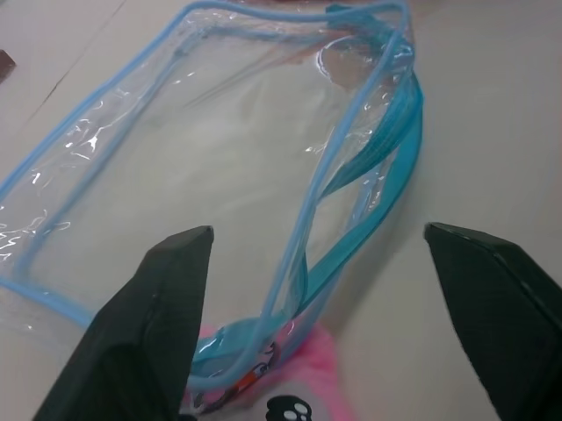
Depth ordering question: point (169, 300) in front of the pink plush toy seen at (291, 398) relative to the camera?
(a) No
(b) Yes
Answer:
b
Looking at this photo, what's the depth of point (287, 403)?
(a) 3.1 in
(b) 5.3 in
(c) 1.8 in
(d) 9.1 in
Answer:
b
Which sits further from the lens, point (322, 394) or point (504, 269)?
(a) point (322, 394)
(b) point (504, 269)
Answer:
a
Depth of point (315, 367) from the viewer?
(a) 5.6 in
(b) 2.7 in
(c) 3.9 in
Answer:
a
